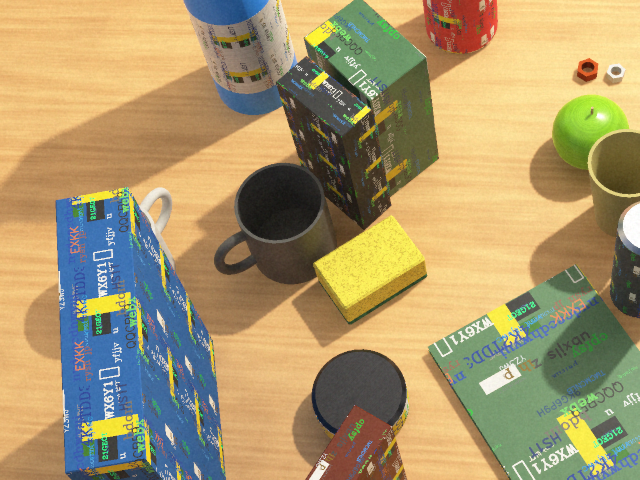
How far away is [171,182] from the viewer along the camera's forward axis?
4.382ft

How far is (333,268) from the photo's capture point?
1222mm

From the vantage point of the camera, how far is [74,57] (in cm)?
142.5

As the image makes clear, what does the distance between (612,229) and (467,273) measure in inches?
5.49

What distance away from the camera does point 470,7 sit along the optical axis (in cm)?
128.5

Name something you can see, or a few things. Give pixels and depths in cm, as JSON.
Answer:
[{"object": "box", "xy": [336, 141], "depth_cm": 114.6}, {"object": "mug", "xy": [280, 216], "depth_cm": 129.5}]

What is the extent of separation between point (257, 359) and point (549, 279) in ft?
0.919

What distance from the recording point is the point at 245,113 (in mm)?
1359

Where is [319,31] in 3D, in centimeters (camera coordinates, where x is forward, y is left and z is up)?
(117.8, 0.0, 18.5)

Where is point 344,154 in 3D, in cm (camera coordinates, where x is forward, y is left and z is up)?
(115.5, -2.1, 7.5)

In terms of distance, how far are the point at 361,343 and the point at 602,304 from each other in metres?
0.222

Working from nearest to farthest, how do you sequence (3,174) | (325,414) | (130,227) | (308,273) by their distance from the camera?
1. (130,227)
2. (325,414)
3. (308,273)
4. (3,174)

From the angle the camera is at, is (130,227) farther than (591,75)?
No

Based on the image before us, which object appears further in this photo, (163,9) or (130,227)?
(163,9)

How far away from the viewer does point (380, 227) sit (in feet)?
4.051

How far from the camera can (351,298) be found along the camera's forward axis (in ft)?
3.956

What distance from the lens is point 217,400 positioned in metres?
1.214

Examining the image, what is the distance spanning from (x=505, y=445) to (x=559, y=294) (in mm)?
152
